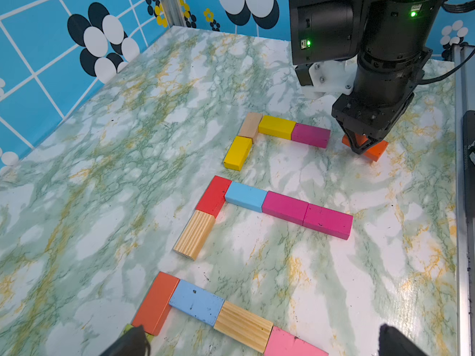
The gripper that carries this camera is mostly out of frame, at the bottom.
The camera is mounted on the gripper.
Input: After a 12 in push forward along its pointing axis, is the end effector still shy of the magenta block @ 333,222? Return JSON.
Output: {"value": false}
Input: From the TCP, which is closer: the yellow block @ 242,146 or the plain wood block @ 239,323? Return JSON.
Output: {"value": "plain wood block"}
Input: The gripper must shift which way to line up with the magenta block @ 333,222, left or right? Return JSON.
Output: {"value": "right"}
